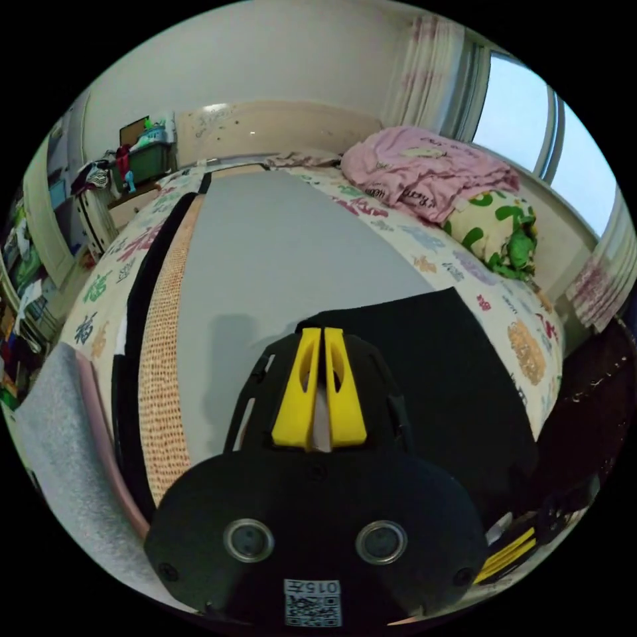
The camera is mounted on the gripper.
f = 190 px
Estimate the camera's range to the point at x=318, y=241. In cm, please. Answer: The camera is 56.7 cm from the point at x=318, y=241.
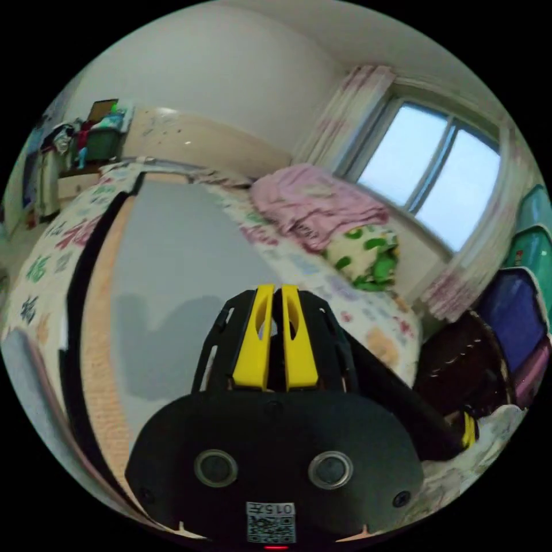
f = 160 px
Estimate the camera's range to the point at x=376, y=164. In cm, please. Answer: The camera is 194.0 cm from the point at x=376, y=164.
